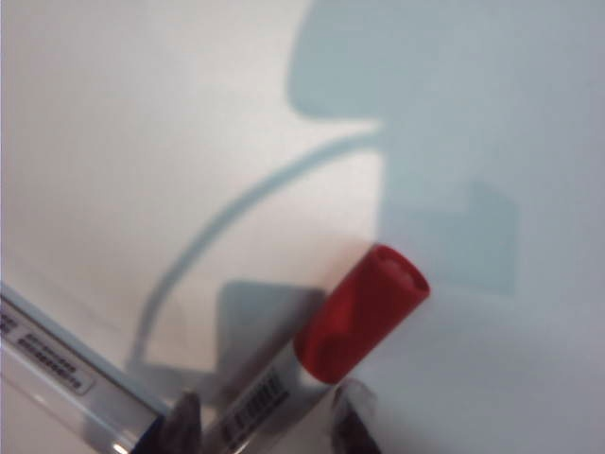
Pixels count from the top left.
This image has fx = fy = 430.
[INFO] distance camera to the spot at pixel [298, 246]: 0.104 meters
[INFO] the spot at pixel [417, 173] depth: 0.094 meters
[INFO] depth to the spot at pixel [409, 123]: 0.092 meters
